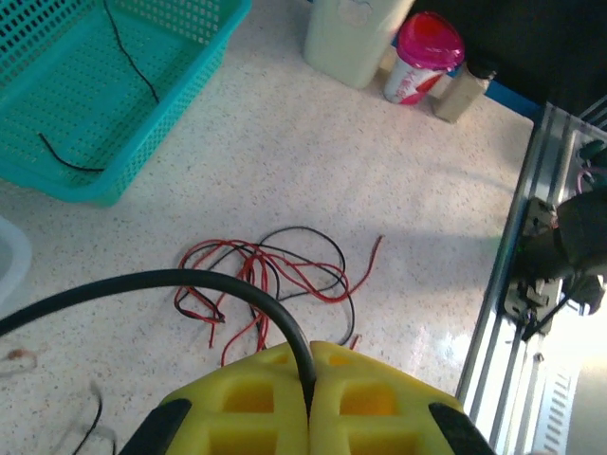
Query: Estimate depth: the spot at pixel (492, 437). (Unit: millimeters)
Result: About 417 mm
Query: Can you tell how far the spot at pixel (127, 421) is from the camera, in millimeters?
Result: About 358 mm
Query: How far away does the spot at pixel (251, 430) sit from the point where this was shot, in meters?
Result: About 0.058 m
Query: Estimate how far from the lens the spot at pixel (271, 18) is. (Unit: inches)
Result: About 24.0 in
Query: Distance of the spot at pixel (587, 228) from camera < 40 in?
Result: Yes
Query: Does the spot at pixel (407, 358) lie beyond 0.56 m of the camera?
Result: No
